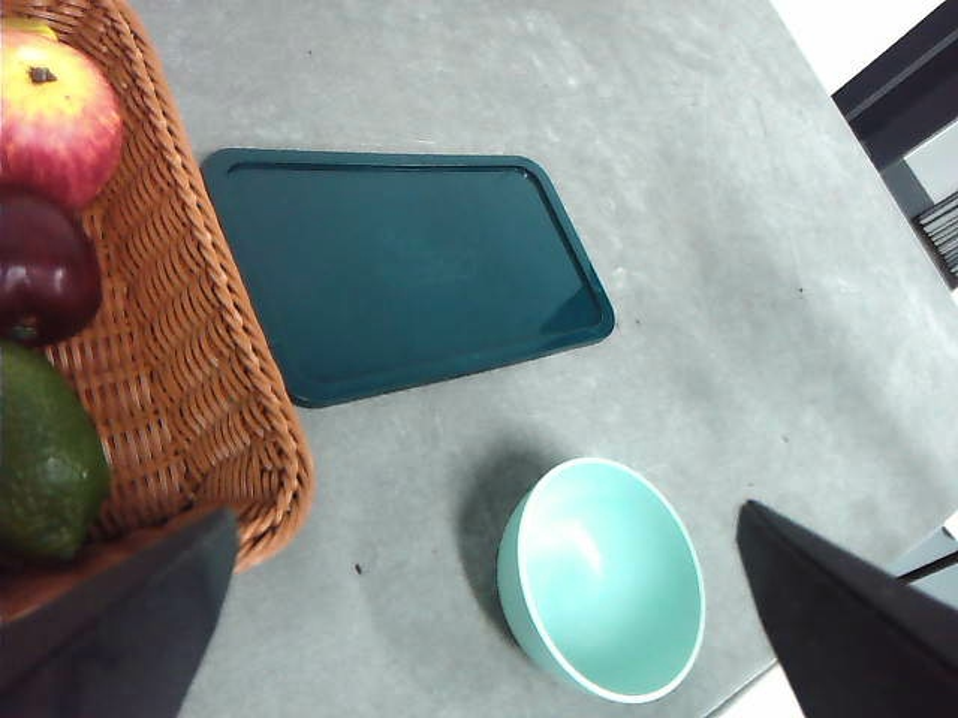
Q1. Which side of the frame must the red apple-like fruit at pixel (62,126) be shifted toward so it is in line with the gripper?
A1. right

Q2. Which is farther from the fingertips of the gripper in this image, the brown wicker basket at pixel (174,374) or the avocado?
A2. brown wicker basket

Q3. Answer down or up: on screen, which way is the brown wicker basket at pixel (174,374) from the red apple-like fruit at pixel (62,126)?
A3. down

